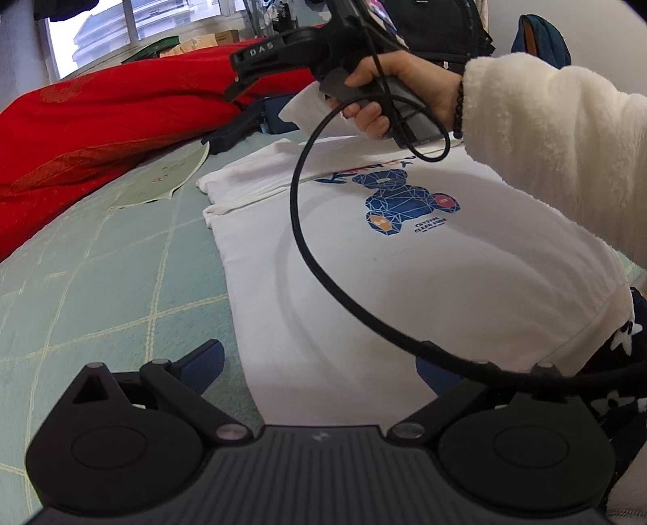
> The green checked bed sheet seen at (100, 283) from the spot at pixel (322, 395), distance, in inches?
11.3 in
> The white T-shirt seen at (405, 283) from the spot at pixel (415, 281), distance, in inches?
0.3 in
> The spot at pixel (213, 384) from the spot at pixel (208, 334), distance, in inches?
1.7 in
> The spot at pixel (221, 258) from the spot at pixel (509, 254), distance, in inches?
10.6 in
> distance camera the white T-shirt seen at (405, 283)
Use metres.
0.227 m
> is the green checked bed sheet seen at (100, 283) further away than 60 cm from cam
no
